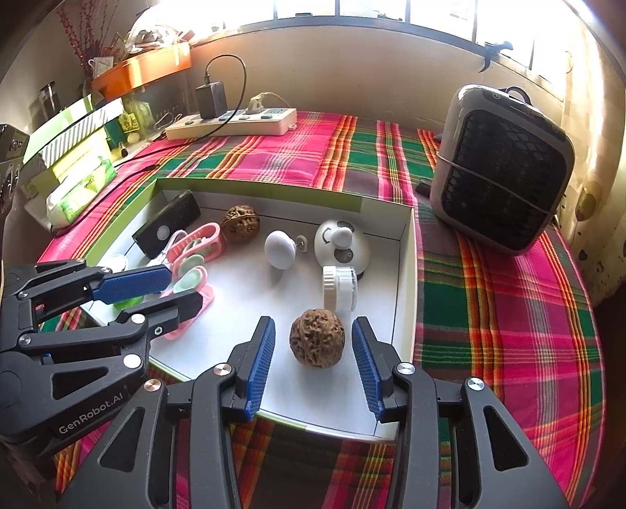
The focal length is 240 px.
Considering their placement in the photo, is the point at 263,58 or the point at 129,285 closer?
the point at 129,285

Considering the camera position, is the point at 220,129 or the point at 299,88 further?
the point at 299,88

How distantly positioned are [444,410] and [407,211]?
0.423 ft

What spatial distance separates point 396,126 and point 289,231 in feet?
1.069

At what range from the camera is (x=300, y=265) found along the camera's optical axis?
166 millimetres

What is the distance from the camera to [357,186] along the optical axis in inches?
9.02

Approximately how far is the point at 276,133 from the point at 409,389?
35.4 cm

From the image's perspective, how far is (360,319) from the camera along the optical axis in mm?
111

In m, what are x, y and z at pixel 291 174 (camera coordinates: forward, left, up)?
(0.242, 0.020, 0.093)

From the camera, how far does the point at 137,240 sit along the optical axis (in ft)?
0.502

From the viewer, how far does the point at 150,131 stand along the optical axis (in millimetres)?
406

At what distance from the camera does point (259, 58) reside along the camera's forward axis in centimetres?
38.1

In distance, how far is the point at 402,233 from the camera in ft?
0.561

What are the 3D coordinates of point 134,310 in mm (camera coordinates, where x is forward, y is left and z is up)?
(93, 86, -23)

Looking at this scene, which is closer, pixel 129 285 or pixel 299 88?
pixel 129 285

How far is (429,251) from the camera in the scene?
175 millimetres

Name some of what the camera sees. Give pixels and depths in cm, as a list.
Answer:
- black charger (211, 100): 31.4 cm
- white jar (338, 287): 12.6 cm
- white suction hook (340, 244): 15.0 cm
- white ball knob (279, 248): 15.1 cm
- grey heater (504, 168): 12.3 cm
- brown walnut (316, 342): 10.9 cm

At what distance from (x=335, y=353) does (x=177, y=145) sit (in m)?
0.414
